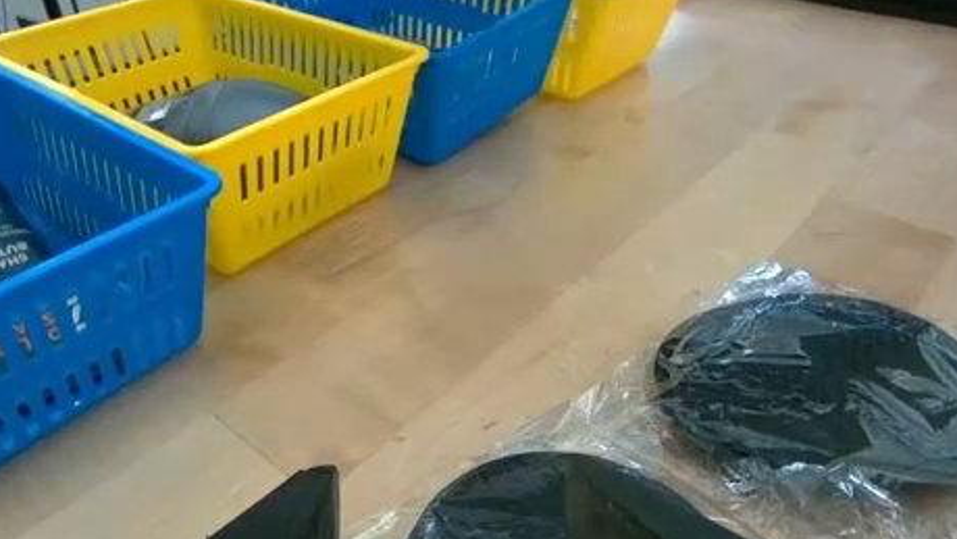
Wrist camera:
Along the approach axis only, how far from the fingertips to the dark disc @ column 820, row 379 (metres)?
Roughly 0.078 m

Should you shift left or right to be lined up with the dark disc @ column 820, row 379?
Right

